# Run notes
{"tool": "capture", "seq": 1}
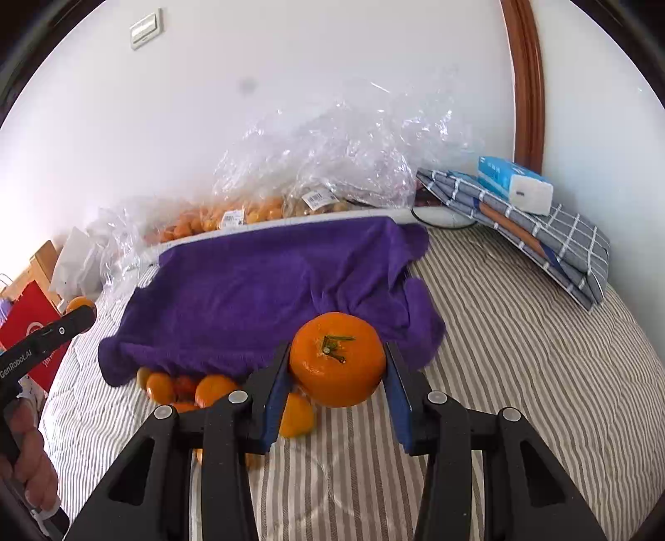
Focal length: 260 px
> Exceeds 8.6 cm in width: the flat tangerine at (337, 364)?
nope
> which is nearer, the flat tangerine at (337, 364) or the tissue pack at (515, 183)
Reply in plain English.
The nearer to the camera, of the flat tangerine at (337, 364) and the tissue pack at (515, 183), is the flat tangerine.
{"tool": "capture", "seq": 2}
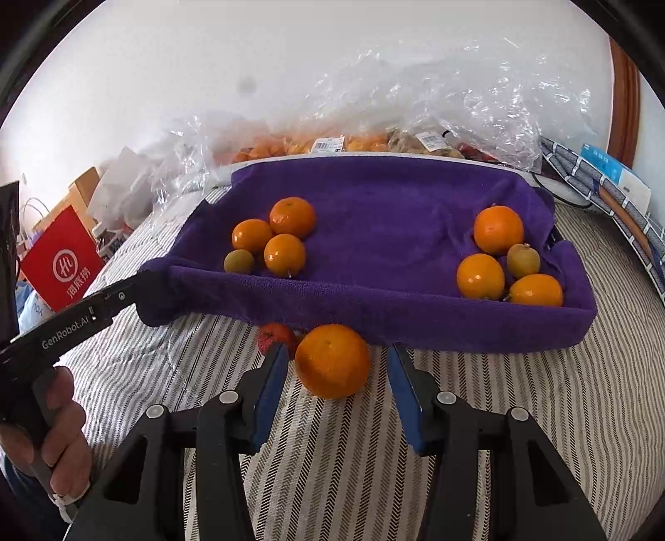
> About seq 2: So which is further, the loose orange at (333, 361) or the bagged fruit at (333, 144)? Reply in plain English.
Ranking the loose orange at (333, 361) and the bagged fruit at (333, 144) by depth, the farther comes out as the bagged fruit.
